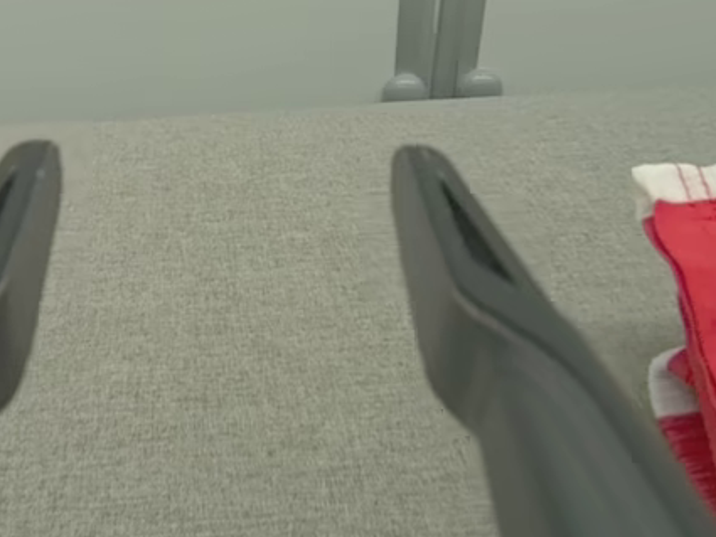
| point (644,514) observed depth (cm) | 7 |
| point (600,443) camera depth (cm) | 7 |
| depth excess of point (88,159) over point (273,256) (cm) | 6 |
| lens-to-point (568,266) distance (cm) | 31 |
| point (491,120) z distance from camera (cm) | 41 |
